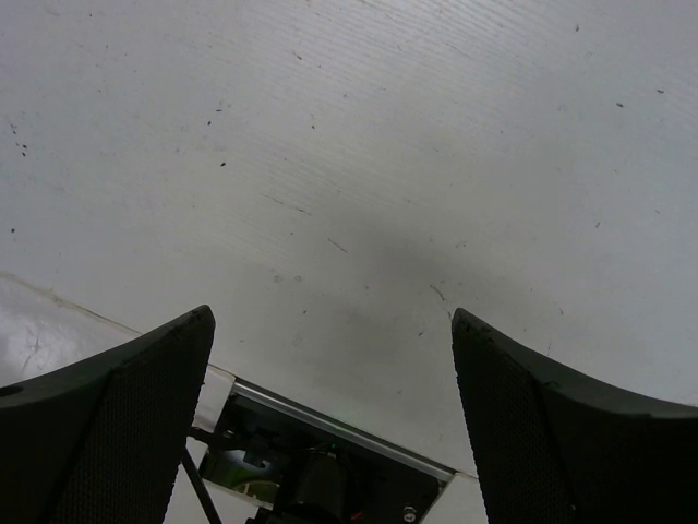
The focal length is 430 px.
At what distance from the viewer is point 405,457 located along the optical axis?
368mm

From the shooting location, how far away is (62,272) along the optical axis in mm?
343

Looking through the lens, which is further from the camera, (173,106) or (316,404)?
(316,404)

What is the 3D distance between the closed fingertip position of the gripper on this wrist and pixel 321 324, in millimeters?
184

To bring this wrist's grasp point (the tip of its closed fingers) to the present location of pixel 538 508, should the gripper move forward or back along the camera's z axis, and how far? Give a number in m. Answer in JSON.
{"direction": "back", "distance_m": 0.068}

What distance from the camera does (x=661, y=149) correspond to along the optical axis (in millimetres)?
259

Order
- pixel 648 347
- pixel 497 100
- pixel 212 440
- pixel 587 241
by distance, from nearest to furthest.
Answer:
pixel 497 100
pixel 587 241
pixel 648 347
pixel 212 440

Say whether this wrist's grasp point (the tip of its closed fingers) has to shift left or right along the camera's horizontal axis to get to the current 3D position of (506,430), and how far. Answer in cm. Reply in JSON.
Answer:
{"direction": "right", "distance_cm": 4.2}

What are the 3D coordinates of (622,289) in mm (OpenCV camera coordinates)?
(189, 15, 293)

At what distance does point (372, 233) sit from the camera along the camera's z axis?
0.983 feet

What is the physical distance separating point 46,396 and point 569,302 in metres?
0.310

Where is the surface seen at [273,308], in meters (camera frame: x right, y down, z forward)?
(-0.059, 0.031, 0.331)

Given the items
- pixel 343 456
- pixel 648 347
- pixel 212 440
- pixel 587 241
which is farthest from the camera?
pixel 212 440

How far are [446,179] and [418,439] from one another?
0.218m

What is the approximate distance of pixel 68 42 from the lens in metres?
0.277

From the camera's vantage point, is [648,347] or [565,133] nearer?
[565,133]

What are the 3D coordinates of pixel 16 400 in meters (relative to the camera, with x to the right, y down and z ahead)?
(-0.054, 0.021, 0.069)

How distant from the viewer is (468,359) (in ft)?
0.417

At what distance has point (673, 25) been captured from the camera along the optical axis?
0.236 meters

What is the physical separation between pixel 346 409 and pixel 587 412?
311 millimetres

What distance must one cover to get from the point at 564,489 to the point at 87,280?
1.208ft

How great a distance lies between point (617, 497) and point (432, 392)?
0.290 m

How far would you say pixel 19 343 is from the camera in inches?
14.59

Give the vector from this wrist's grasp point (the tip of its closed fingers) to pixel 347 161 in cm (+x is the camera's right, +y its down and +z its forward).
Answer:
(0.5, -8.8, 13.5)

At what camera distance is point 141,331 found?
35.4 cm

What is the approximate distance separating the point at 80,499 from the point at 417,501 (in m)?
0.362
